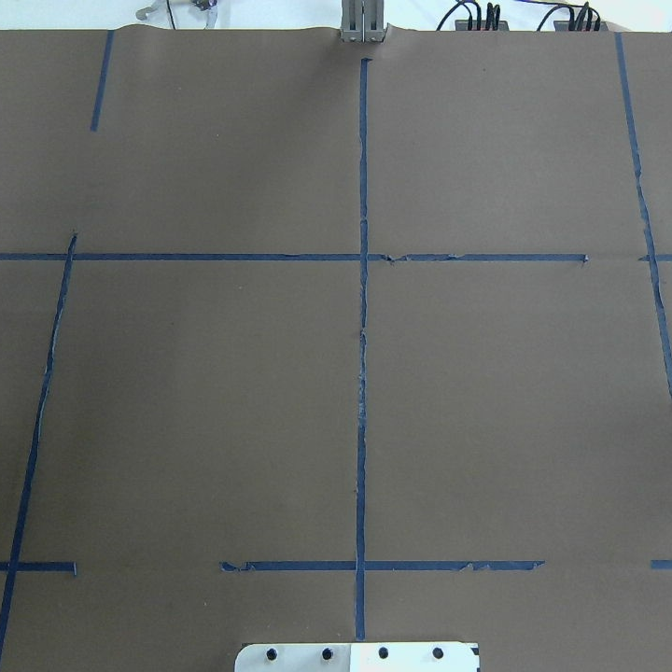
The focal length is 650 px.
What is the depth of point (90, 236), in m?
0.902
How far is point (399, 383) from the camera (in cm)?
83.2
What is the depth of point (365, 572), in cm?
75.7
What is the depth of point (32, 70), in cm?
101.0
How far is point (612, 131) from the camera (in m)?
0.977
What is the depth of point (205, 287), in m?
0.882
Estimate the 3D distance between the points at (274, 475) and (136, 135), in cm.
55.1
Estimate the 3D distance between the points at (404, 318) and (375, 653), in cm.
40.4
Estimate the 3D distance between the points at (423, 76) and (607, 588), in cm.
77.1
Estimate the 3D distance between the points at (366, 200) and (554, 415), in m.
0.397
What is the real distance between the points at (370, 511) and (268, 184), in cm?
48.3
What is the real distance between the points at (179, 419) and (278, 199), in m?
0.339
